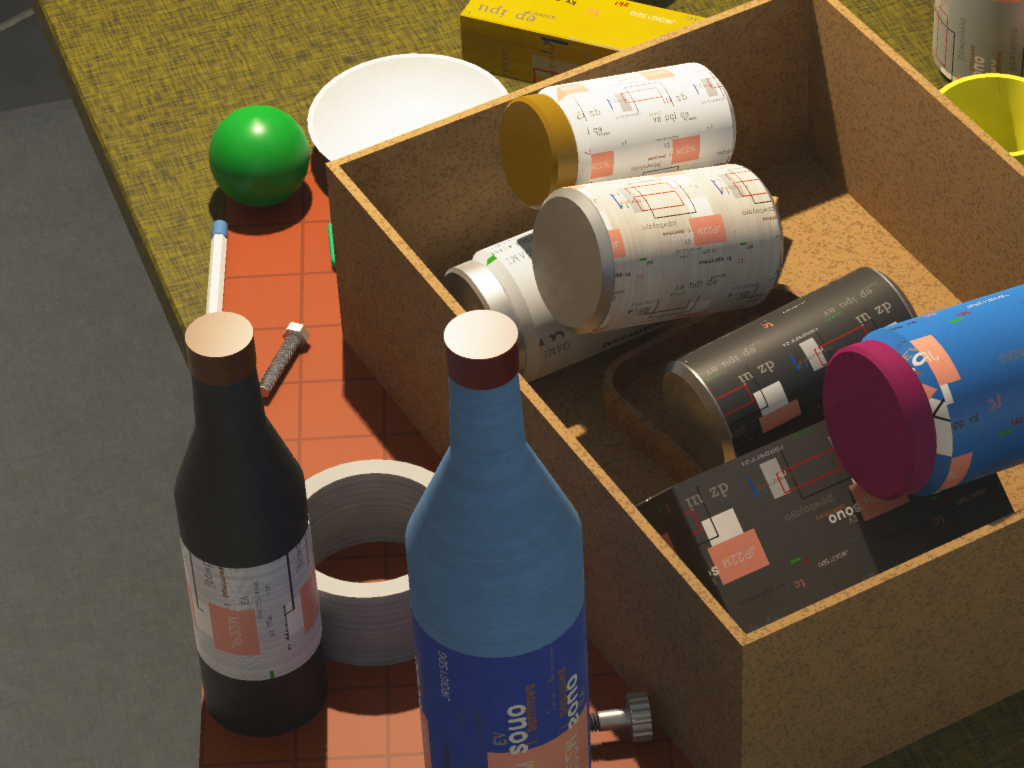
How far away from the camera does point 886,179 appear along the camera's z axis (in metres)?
1.85

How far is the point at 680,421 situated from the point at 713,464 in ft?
0.10

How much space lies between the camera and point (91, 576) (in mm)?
2871

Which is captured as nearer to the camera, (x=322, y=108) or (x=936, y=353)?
(x=936, y=353)

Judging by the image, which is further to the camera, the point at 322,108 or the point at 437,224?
the point at 322,108

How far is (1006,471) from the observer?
1729 millimetres

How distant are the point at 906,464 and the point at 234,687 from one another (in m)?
0.33

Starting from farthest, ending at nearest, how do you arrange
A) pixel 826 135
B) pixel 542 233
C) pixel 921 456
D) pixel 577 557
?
pixel 826 135
pixel 542 233
pixel 921 456
pixel 577 557

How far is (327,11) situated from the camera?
6.728 feet

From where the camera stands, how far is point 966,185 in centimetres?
177.4

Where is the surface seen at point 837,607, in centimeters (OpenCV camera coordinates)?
(14.5, 9.9, 150.6)

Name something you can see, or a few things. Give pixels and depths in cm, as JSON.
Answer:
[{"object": "bottle", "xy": [247, 544], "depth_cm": 153.3}]

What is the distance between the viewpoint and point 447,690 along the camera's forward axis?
1.47 metres

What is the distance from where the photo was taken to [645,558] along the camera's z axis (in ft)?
5.09

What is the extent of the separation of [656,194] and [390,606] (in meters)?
0.25

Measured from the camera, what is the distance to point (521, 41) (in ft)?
6.47

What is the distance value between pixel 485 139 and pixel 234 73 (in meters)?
0.27

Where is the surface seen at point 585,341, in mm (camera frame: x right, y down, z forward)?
(38, -22, 1765)
